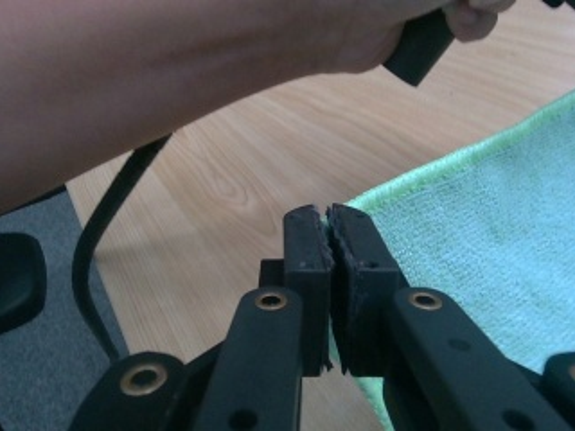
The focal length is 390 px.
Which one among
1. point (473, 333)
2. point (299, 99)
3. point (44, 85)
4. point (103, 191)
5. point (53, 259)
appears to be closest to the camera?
point (473, 333)

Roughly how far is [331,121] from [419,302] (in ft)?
0.90

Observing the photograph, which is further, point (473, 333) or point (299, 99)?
point (299, 99)

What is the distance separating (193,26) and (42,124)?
6.3 cm

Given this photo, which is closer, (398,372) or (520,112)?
(398,372)

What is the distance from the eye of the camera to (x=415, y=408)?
0.06m

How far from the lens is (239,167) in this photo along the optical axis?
296 mm

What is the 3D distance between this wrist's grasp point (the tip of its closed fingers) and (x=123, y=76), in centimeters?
9.0

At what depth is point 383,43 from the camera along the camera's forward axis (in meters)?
0.17

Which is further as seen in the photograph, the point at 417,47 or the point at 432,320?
the point at 417,47

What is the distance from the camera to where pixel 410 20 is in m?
0.16

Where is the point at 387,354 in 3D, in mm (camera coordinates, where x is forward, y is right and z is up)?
(76, 19, -27)

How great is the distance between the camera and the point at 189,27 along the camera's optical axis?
13.3 cm

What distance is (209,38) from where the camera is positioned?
0.452 ft

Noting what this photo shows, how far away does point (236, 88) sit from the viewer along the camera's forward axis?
0.520 ft

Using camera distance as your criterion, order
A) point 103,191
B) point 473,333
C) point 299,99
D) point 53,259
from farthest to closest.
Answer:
point 53,259 > point 299,99 > point 103,191 > point 473,333

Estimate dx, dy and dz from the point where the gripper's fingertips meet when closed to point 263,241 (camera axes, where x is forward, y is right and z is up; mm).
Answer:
(124, -24, -9)

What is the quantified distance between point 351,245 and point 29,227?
1.51m

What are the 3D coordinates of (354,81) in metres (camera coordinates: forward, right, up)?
(0.374, 0.065, 0.129)

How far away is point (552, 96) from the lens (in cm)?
31.0

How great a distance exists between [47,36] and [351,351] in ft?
0.43

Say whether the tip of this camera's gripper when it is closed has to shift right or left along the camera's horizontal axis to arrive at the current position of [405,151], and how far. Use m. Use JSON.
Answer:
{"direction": "right", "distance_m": 0.076}

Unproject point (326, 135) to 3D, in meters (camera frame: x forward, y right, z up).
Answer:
(0.313, 0.031, 0.064)

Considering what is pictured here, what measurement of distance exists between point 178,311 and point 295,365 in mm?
165

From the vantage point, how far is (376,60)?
6.70 inches

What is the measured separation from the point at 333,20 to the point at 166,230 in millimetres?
167

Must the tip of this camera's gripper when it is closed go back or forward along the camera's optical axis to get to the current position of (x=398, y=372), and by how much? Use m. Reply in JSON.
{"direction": "back", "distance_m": 0.041}
